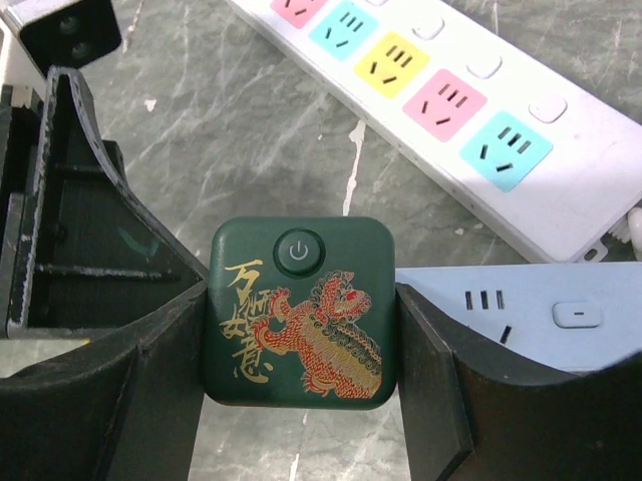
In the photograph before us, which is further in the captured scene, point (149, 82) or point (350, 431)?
point (149, 82)

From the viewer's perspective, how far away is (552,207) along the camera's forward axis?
0.208m

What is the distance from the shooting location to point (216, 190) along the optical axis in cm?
30.9

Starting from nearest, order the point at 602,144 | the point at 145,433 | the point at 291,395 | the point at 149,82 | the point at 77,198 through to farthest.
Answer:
the point at 145,433 → the point at 291,395 → the point at 77,198 → the point at 602,144 → the point at 149,82

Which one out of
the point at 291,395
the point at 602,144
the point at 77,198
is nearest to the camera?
the point at 291,395

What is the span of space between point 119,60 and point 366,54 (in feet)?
0.762

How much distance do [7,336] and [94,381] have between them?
98mm

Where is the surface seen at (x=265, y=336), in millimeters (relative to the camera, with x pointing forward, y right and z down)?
(123, -16, 27)

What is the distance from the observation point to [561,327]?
0.540ft

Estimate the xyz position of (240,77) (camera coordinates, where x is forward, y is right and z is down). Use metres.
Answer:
(0.325, -0.060, -0.122)

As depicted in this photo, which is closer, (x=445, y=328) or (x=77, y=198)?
(x=445, y=328)

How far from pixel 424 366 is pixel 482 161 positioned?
153mm

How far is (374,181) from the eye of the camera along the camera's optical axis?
27.3cm

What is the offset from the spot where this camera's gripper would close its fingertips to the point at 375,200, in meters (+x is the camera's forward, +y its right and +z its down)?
(0.120, 0.039, -0.043)

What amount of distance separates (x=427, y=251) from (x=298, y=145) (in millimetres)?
113

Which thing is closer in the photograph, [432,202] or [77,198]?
[77,198]

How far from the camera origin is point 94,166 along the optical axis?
0.162 metres

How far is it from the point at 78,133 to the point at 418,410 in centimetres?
15.4

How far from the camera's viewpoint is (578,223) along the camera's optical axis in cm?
20.3

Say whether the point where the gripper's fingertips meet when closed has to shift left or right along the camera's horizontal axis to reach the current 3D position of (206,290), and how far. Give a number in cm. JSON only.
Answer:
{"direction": "left", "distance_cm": 3.0}

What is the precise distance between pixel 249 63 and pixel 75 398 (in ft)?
1.000

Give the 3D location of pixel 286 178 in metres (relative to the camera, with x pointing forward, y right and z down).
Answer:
(0.293, -0.023, -0.041)

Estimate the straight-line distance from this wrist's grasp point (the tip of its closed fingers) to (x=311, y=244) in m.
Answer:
0.028

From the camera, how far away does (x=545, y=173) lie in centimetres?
21.3

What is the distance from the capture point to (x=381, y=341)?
12.1cm

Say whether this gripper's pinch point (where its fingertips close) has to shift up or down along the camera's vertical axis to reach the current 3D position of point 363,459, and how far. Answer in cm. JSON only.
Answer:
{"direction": "down", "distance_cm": 10.3}

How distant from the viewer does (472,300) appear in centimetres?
17.3
